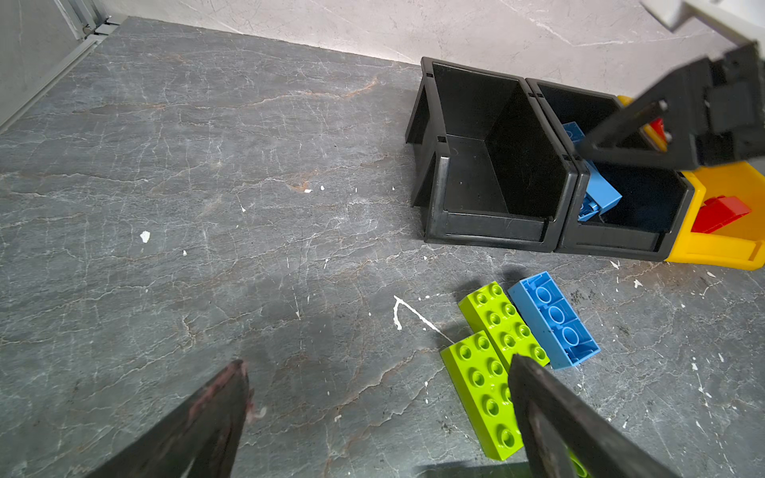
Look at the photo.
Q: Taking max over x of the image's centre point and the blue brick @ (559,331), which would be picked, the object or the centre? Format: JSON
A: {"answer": "the object"}
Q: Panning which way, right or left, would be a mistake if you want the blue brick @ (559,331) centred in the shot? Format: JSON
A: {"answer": "left"}
